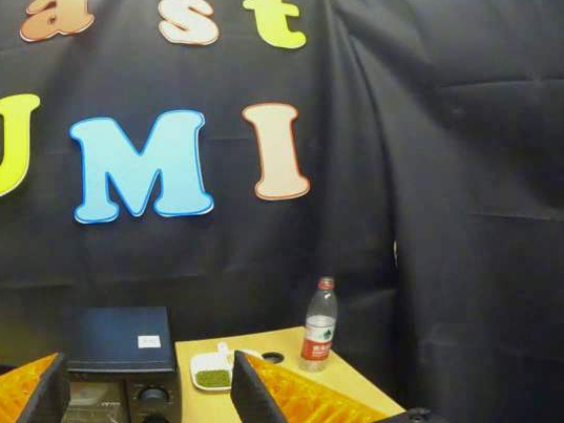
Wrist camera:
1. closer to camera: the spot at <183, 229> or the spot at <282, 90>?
the spot at <183, 229>
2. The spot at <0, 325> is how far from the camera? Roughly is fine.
386 mm
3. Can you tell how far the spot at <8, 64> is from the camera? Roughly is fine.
691 mm
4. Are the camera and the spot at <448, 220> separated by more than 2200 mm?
nope
